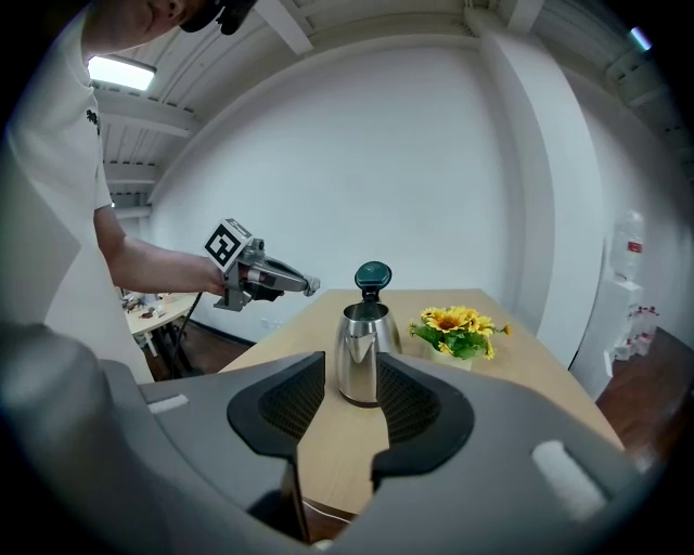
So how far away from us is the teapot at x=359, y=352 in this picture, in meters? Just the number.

0.272

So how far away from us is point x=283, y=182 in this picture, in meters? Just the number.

1.087

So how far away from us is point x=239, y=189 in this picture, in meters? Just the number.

1.226

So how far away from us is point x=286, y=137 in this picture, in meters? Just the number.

0.992

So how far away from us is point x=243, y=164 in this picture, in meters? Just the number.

1.156

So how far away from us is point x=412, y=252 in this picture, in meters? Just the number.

0.948

